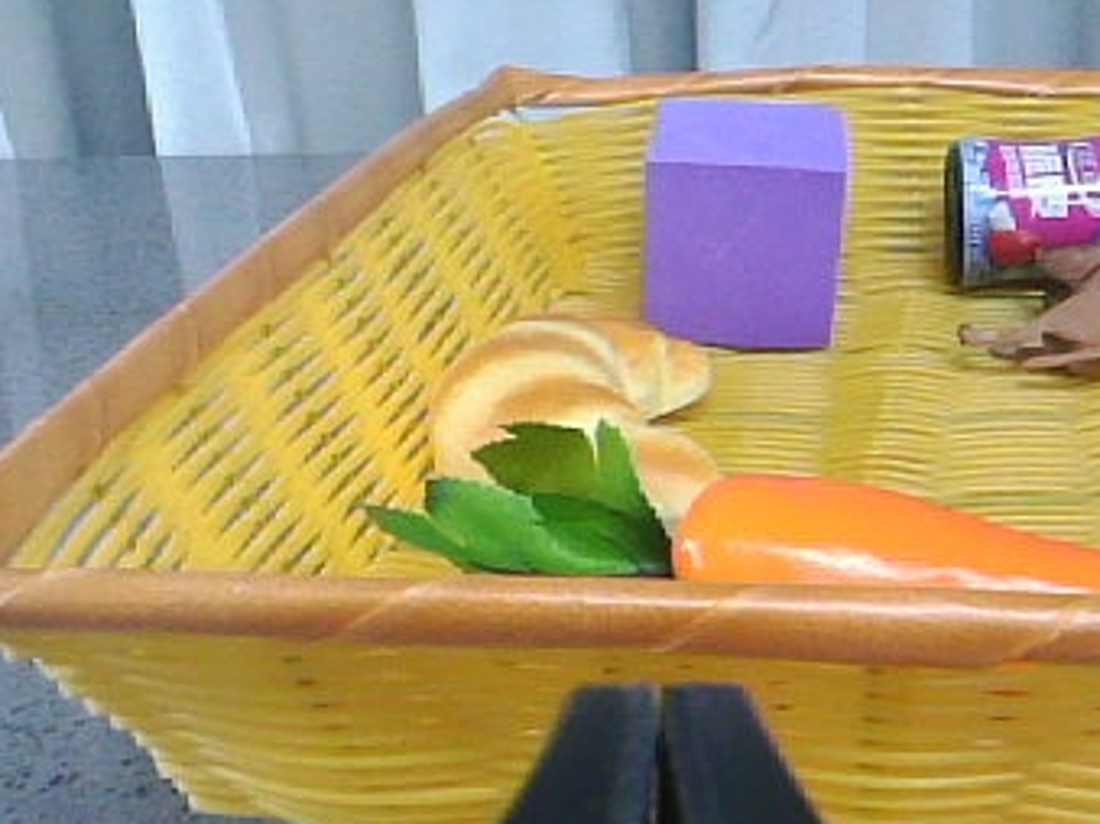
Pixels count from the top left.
[request] If the gripper is at the image centre, which way, right or left, must it move in the image to reach the carrot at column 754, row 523?
[reply] Right
[request] If the croissant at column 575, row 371 and the carrot were packed into a tray keeping their left-to-right order from the photo, which end would the carrot go in, left or right?
[reply] Right
[request] If both were identical tools, which would look smaller to this wrist camera, the carrot or the purple block at column 741, row 173?
[reply] The purple block
[request] To move the view from the purple block at column 741, row 173 over to the croissant, should the camera pan left or right?
[reply] Left
[request] If they were matching objects, which would take up fewer pixels in this wrist-camera shot, the purple block at column 741, row 173 or the carrot?
[reply] The purple block
